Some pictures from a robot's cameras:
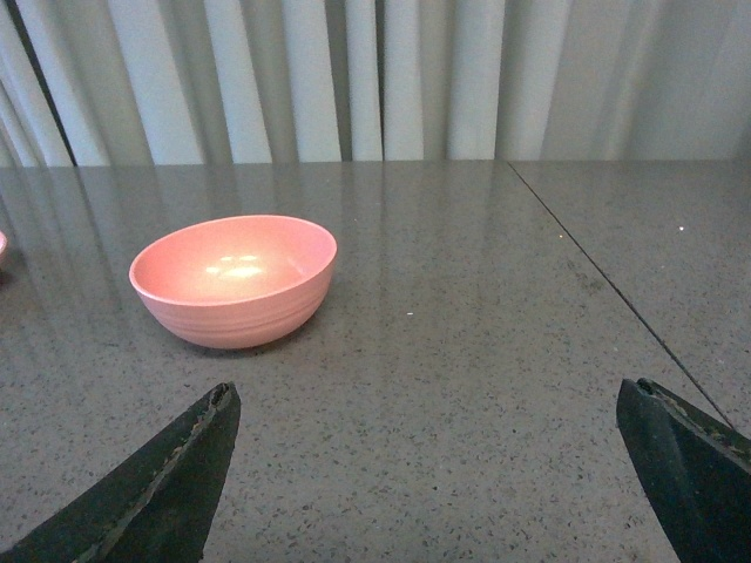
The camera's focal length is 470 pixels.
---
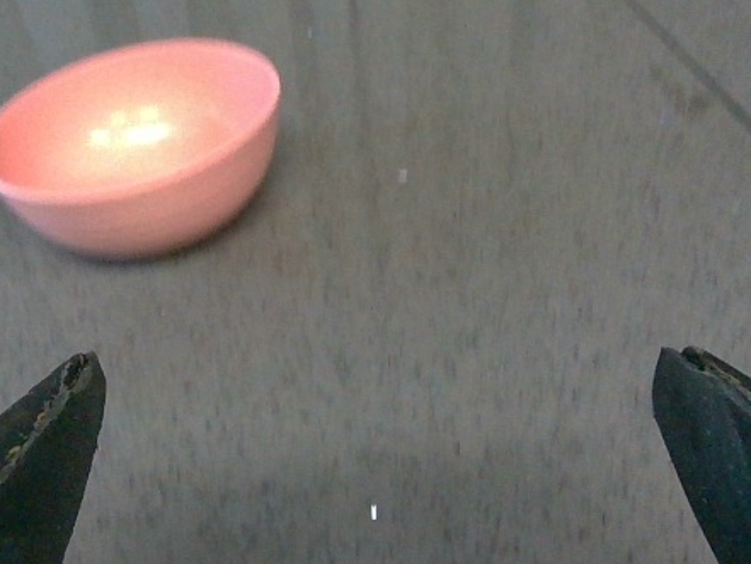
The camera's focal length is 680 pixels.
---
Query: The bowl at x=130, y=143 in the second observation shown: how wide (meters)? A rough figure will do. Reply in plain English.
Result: The estimated width of the bowl at x=130, y=143 in the second observation shown is 0.12 m.
